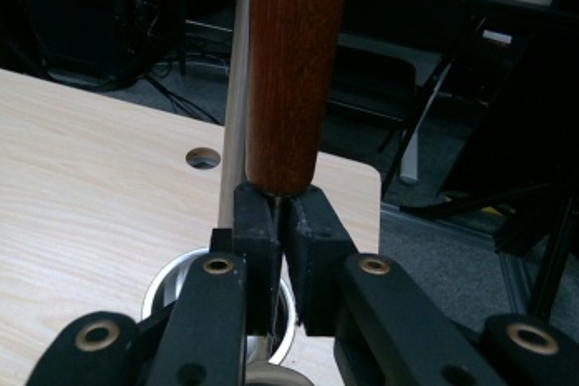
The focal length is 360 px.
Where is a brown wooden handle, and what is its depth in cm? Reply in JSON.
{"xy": [294, 14], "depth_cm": 7.2}
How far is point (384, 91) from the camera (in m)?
1.170
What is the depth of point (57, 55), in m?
1.667
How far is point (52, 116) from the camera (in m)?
0.557
